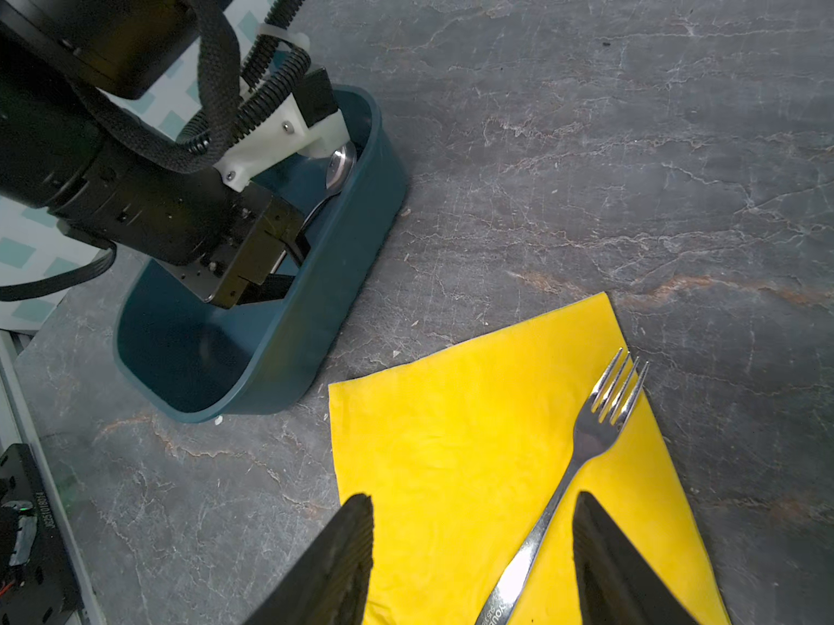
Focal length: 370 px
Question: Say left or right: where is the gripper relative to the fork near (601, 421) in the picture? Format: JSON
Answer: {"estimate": "left"}

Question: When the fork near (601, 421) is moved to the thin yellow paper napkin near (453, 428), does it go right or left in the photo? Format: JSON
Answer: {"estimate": "left"}

